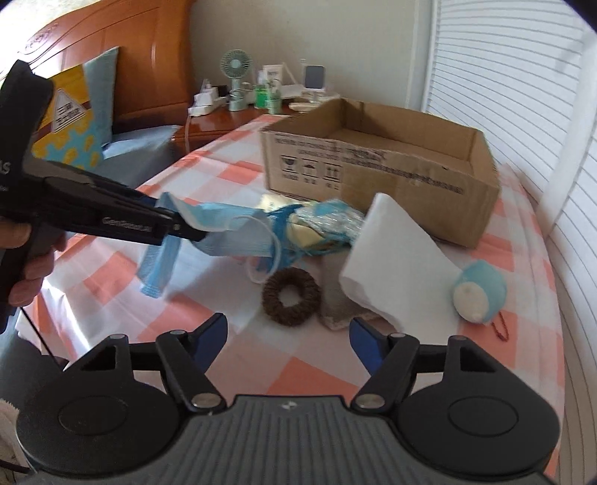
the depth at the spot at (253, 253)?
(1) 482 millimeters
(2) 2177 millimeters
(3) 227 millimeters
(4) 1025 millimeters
(3)

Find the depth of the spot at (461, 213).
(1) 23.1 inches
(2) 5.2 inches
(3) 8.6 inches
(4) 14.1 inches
(3)

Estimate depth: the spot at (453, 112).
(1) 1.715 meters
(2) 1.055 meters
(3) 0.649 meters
(3)

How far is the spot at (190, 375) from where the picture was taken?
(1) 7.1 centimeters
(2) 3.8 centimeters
(1)

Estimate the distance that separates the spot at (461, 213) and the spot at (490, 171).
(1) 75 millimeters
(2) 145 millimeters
(1)

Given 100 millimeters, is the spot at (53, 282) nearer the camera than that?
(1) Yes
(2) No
(2)

